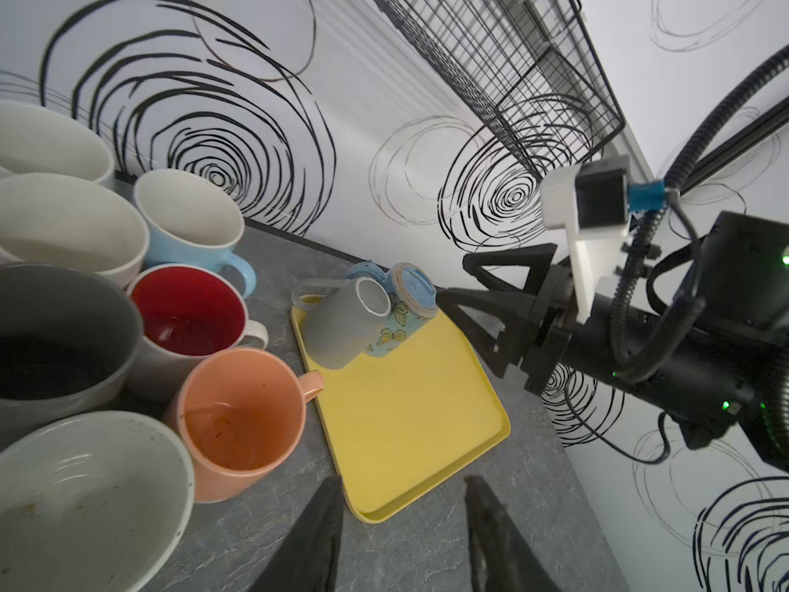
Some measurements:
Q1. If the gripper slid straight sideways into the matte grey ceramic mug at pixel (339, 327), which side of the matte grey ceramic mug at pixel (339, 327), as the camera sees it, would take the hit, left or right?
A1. right

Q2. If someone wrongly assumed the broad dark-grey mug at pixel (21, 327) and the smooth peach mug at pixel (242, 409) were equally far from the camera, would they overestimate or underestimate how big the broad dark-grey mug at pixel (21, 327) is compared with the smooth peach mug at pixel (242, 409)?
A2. overestimate

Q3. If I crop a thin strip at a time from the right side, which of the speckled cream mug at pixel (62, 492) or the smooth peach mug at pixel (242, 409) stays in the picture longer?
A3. the speckled cream mug

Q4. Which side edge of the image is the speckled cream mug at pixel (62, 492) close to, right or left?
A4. left

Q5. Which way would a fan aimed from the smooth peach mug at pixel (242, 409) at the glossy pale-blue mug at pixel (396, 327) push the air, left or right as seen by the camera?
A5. right

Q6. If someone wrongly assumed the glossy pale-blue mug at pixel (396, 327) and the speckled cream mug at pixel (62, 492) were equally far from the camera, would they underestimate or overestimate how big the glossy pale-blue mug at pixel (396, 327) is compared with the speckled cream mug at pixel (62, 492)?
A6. underestimate

